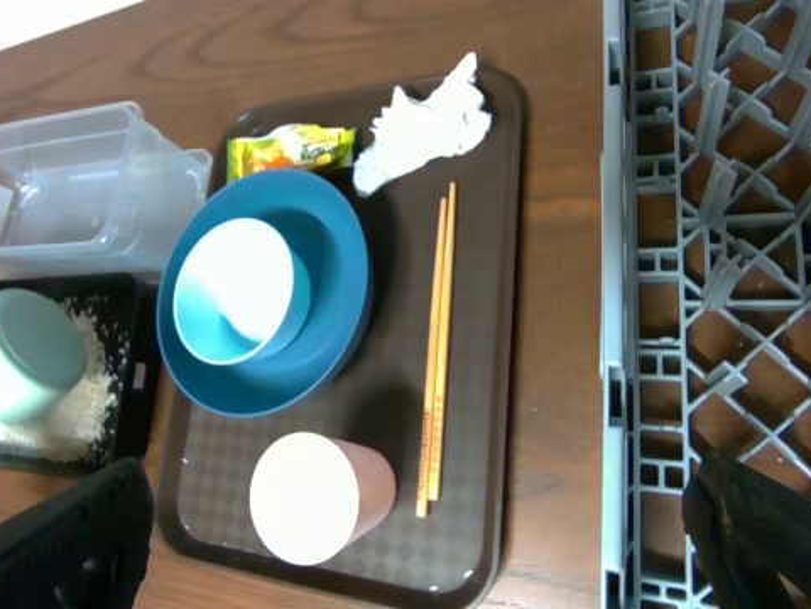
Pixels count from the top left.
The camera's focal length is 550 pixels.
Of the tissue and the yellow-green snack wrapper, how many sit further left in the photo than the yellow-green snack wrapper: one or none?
None
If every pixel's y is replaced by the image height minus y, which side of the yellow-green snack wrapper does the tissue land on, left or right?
Right
